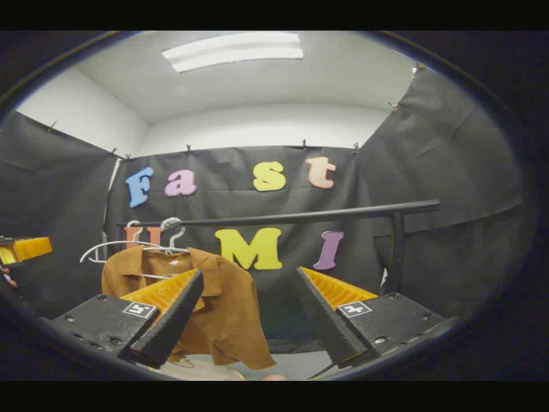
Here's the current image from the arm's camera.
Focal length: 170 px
The brown shirt near (223, 312) sits three hundred twenty-one millimetres from the camera.
Looking at point (197, 319) and point (204, 239), the camera sits closer to point (197, 319).
From the look of it, point (111, 184) is six hundred seventy-seven millimetres from the camera.
In camera coordinates, point (229, 181) has a depth of nine hundred thirty-five millimetres.
Seen from the camera, point (229, 201) lies at a depth of nine hundred four millimetres.
The range from the camera to point (251, 221) is two hundred sixty-four millimetres.
Looking through the camera, point (122, 179) is about seven hundred ten millimetres away.
